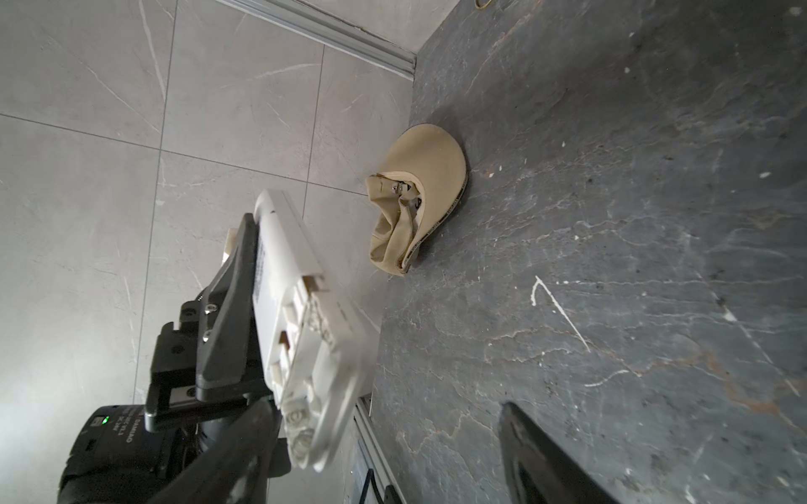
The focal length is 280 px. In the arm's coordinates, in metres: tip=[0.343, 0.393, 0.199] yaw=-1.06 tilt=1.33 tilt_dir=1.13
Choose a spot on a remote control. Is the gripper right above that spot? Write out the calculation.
Remote control: pixel (301, 314)
Spot straight below the gripper: (681, 405)
Error right in the image ≈ 0.011 m, ignoring height (the point only appears left of the landing spot because of the viewpoint)
Error up in the image ≈ 0.026 m
Image right, in the arm's axes = (cos(yaw), sin(yaw)) = (cos(-1.06), sin(-1.06)) = (0.489, -0.872)
Image up, in the arm's axes = (-sin(yaw), cos(yaw)) = (0.872, 0.489)
Move = error right × image right + error up × image up = 0.011 × (0.489, -0.872) + 0.026 × (0.872, 0.489) = (0.028, 0.003) m
Goal = tip + move = (0.343, 0.393) + (0.028, 0.003) = (0.371, 0.396) m
Distance to move = √(0.028² + 0.003²) = 0.028 m
Lined up (within 0.02 m)? 0.028 ≥ 0.02, so no
